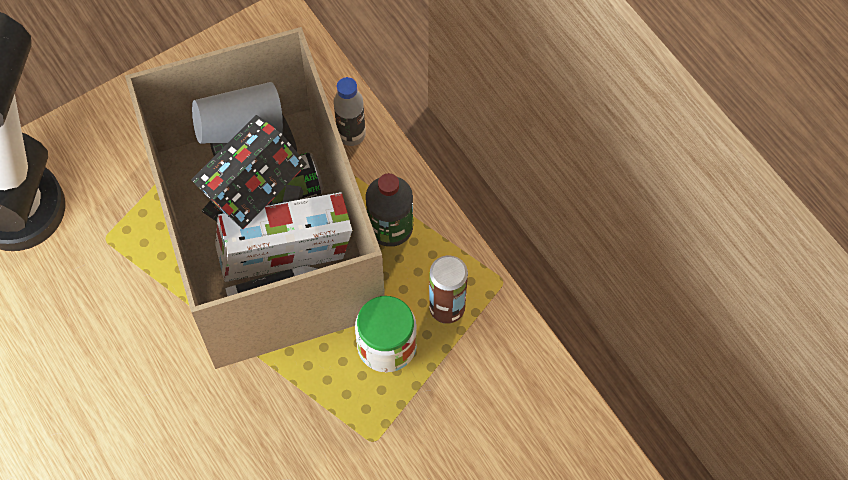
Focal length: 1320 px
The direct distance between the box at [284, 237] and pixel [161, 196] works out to 0.2 meters.
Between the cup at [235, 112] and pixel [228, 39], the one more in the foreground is the cup at [235, 112].
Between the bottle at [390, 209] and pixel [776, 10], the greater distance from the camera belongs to pixel [776, 10].
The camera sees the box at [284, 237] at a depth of 1.8 meters.
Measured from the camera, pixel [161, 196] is 1.8 meters away.
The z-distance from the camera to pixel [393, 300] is 1.9 meters.
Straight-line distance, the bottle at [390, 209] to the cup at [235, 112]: 0.3 meters.
